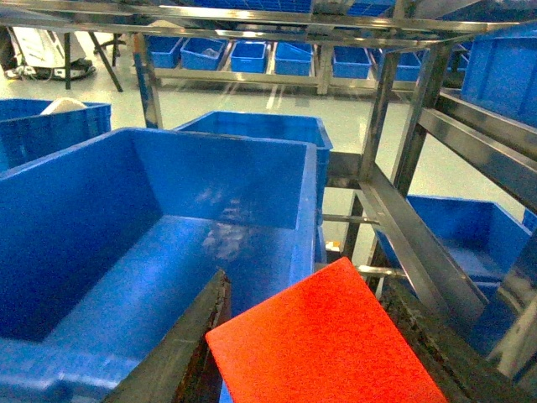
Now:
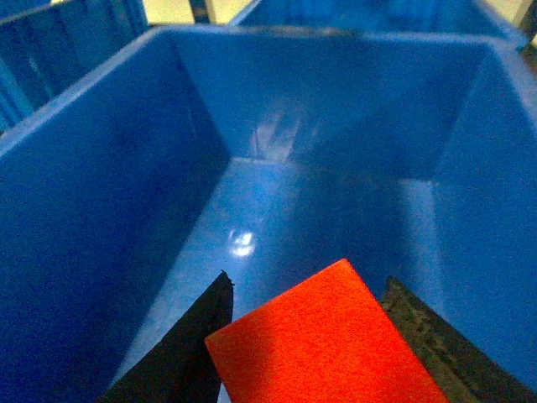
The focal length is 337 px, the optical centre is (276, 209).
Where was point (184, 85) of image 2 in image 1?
[134, 162]
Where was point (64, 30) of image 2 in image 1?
[50, 131]
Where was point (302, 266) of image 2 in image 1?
[201, 270]
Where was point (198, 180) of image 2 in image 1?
[136, 226]
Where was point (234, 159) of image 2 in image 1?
[166, 215]
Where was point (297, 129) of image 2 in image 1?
[207, 194]
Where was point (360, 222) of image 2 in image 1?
[244, 249]
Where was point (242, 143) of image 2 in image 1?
[171, 204]
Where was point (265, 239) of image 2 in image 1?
[178, 257]
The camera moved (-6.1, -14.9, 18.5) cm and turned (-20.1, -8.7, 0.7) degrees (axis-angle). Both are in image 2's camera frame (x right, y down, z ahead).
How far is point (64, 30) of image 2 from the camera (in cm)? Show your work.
Same point in image 1: (50, 131)
Lens distortion: small
With the camera's turn undone = (50, 131) rotated by (20.1, 8.7, -0.7) degrees = (89, 7)
Parallax in x = 89 - 64 = 25 px
Pixels from centre = 89 - 276 = -187 px
Depth = (focal length * move right - pixels from centre * move ahead) / parallax = (337 * (-6.1) - (-187) * 18.5) / 25 = (-2055.7 - (-3459.5)) / 25 = 1403.8 / 25 = 56.2 cm
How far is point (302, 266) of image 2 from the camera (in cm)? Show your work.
Same point in image 1: (201, 270)
Lens distortion: small
With the camera's turn undone = (201, 270) rotated by (20.1, 8.7, -0.7) degrees = (254, 151)
Parallax in y = 151 - 266 = -115 px
Pixels from centre = 151 - 209 = -58 px
Depth = (focal length * move down - pixels from centre * move ahead) / parallax = (337 * (-14.9) - (-58) * 18.5) / (-115) = (-5021.3 - (-1073)) / (-115) = -3948.3 / (-115) = 34.3 cm
